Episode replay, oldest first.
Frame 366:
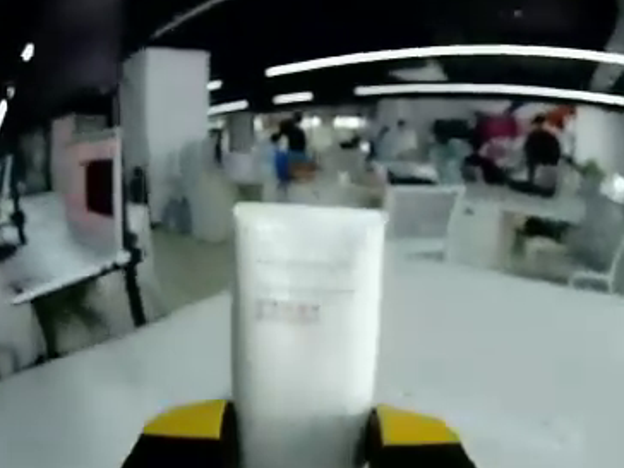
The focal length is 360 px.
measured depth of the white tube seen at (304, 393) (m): 0.10
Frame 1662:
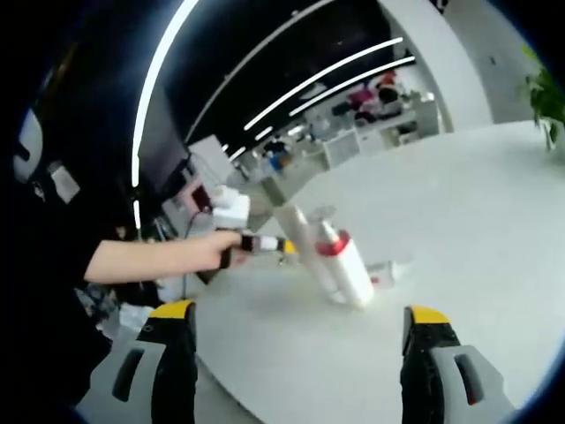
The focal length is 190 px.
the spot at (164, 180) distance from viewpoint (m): 0.75
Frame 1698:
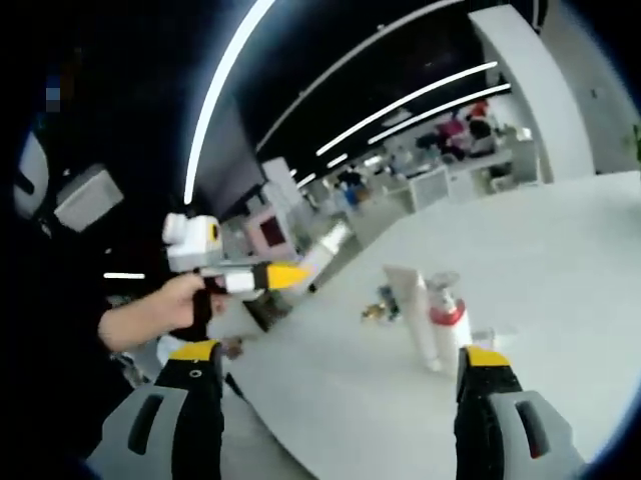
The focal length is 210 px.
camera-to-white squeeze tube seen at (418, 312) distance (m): 0.24
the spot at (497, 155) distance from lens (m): 1.94
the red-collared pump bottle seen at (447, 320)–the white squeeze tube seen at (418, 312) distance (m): 0.04
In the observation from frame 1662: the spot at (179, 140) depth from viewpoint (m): 0.56
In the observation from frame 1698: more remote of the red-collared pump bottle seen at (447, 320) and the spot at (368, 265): spot at (368, 265)
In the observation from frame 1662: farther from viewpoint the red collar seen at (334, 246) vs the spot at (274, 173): spot at (274, 173)
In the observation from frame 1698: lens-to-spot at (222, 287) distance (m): 0.23
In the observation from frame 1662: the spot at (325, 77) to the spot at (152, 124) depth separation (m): 2.83
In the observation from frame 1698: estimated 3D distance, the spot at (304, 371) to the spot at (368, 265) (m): 0.48
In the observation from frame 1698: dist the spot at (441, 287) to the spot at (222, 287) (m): 0.25
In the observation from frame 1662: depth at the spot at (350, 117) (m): 3.86
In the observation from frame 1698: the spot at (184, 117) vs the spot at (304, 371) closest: spot at (304, 371)
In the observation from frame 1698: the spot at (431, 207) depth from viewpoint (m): 1.81
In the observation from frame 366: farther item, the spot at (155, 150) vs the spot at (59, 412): spot at (155, 150)
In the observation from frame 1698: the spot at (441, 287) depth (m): 0.21
